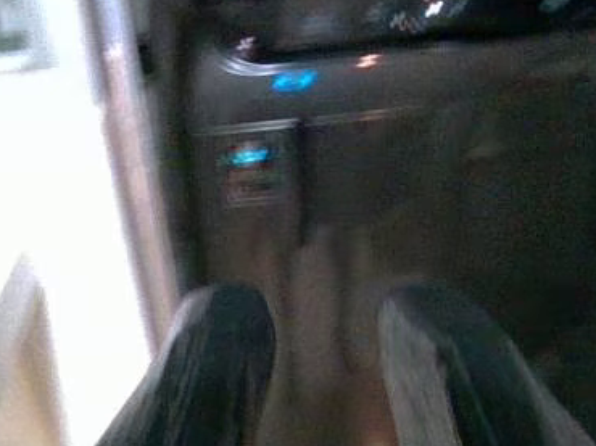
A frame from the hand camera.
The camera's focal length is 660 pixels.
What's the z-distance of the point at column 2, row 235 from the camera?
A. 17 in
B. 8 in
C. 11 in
A.
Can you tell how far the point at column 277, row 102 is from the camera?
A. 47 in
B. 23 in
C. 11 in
B.
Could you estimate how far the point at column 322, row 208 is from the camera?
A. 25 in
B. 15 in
A.
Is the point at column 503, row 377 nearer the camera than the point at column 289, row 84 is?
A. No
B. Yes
B.
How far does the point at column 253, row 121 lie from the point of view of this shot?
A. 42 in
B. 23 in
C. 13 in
B.
